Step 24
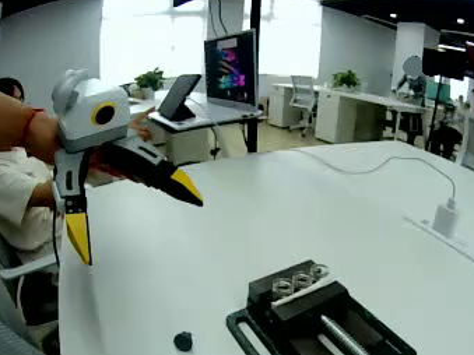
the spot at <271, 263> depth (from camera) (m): 0.37
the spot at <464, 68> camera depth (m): 1.96
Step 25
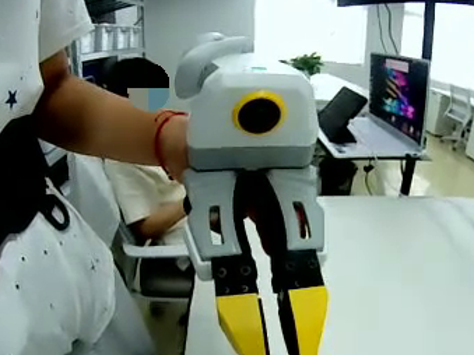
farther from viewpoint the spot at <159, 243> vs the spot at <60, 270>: spot at <159, 243>
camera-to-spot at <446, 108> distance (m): 3.43
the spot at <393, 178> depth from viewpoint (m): 2.43
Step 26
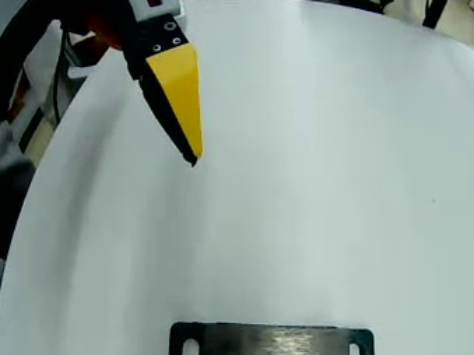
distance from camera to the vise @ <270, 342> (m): 0.13
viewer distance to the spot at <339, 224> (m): 0.22
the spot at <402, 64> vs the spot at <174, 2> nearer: spot at <174, 2>
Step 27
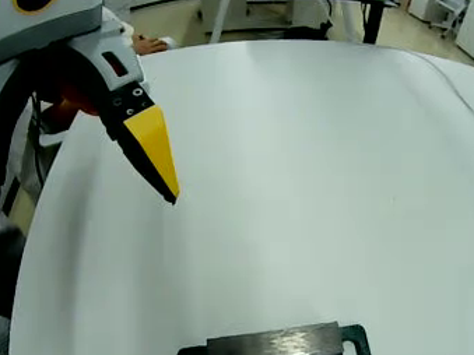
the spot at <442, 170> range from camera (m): 0.29
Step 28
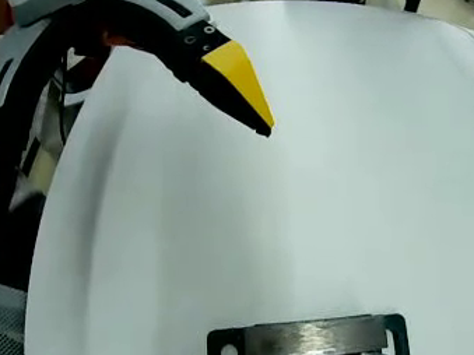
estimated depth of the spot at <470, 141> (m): 0.25
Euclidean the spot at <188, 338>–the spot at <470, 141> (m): 0.34
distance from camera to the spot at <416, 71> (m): 0.32
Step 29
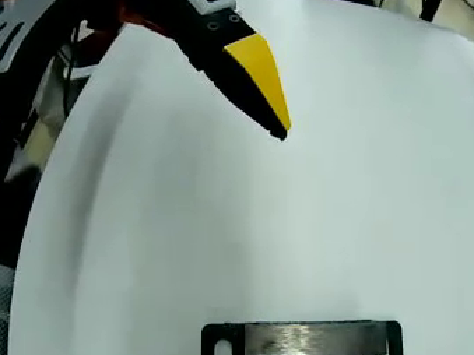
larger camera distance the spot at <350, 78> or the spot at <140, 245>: spot at <350, 78>
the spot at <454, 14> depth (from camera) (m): 2.28
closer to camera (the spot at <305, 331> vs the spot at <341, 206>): spot at <305, 331>
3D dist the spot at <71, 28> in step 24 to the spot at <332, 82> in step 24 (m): 3.94
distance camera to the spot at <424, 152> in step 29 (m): 0.25
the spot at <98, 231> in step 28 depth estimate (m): 0.24
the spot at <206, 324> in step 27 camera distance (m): 0.20
